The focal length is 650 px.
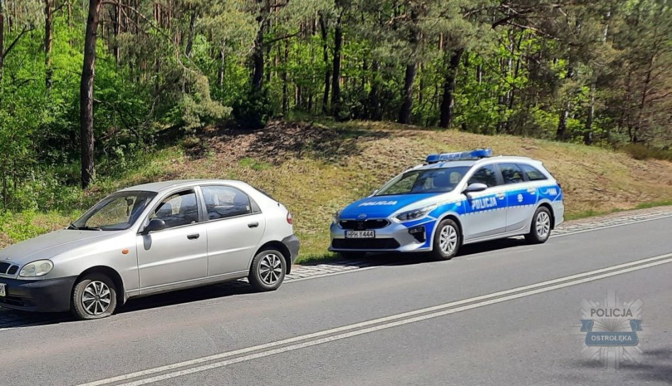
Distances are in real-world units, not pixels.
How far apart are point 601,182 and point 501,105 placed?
1615 centimetres

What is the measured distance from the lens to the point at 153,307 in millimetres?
8406

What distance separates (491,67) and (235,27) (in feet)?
65.6

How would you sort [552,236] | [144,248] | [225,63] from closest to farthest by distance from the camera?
[144,248] < [552,236] < [225,63]

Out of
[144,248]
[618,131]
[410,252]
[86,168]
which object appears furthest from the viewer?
[618,131]

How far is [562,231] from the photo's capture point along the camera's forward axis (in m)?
15.5

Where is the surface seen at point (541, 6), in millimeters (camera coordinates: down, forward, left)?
(-8161, 28234, -8949)

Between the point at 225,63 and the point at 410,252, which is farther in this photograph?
the point at 225,63

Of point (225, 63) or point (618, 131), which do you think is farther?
point (618, 131)

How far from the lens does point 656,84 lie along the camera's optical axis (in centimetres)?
3809

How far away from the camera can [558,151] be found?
28328mm

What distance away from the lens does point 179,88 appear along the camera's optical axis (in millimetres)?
22672

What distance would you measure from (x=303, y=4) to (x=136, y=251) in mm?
18566

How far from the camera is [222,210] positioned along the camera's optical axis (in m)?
9.07

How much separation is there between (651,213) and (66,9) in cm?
3378

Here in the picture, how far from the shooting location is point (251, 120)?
27625 millimetres

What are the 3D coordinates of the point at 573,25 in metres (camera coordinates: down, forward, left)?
(-7.44, 28.64, -10.50)

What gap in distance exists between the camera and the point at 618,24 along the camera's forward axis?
114 feet

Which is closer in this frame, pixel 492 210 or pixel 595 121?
pixel 492 210

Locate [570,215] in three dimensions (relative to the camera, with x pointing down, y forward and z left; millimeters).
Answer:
(670, 18875, -6844)

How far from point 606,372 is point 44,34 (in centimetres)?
3445

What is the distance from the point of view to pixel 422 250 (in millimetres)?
11188

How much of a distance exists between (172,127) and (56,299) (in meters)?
22.5
